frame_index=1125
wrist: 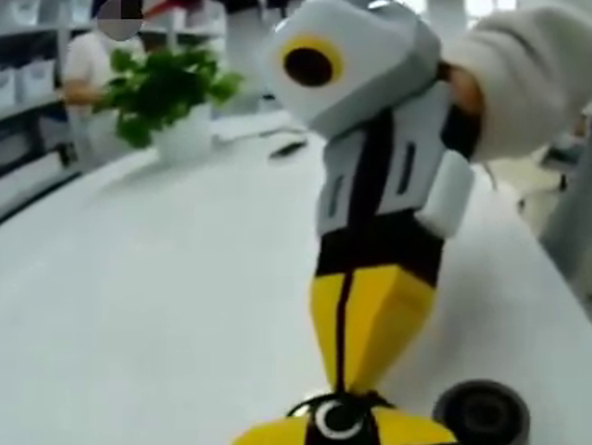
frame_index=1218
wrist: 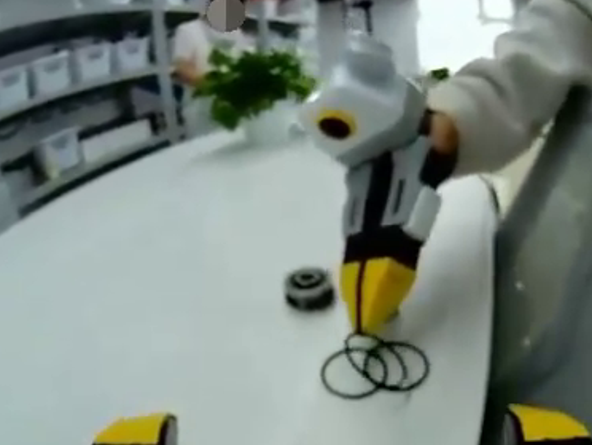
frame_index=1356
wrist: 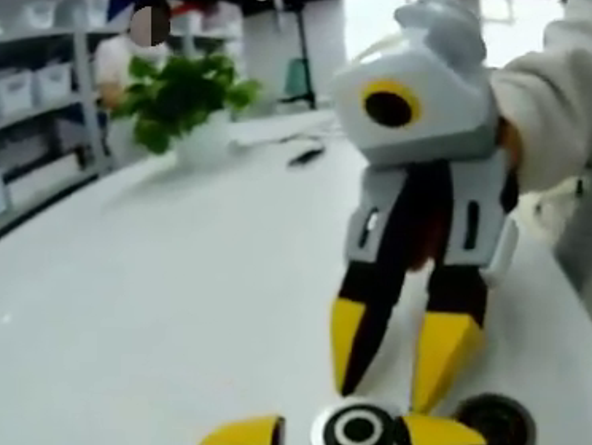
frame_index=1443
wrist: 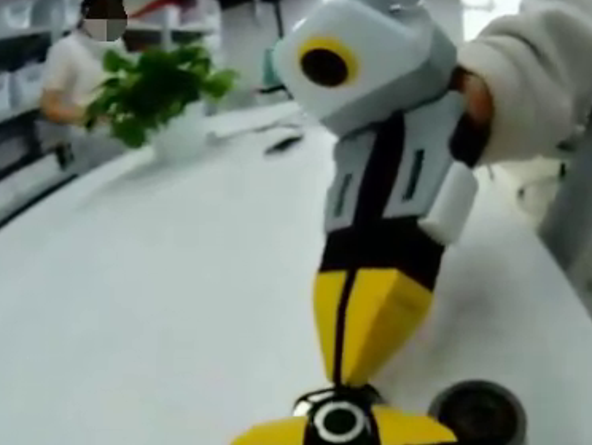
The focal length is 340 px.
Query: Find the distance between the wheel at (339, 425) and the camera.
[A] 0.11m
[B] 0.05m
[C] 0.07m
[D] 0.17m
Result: [A] 0.11m
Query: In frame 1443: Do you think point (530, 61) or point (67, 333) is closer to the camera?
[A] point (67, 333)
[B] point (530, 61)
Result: [B] point (530, 61)
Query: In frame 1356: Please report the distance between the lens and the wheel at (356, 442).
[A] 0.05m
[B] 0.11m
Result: [B] 0.11m
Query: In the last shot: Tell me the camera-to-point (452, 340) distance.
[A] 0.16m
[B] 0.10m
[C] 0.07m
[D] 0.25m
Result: [A] 0.16m
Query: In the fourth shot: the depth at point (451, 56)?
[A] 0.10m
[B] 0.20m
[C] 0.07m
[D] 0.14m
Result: [D] 0.14m
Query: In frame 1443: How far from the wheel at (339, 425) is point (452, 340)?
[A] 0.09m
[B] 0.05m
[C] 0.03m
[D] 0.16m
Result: [A] 0.09m
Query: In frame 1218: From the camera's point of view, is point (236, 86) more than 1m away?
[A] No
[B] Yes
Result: [A] No
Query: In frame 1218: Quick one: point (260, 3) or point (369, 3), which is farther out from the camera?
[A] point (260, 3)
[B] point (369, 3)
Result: [A] point (260, 3)
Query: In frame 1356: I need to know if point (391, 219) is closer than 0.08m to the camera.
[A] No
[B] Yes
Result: [A] No
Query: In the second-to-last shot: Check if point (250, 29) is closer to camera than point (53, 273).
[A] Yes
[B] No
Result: [B] No
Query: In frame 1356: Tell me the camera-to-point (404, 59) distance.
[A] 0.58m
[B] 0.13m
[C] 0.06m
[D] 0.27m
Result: [B] 0.13m
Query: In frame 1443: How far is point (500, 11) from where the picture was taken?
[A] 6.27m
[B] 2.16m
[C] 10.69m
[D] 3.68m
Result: [D] 3.68m
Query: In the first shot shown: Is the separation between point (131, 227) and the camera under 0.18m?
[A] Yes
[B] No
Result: [B] No
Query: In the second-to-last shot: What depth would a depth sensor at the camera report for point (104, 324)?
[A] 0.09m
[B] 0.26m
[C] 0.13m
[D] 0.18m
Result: [B] 0.26m
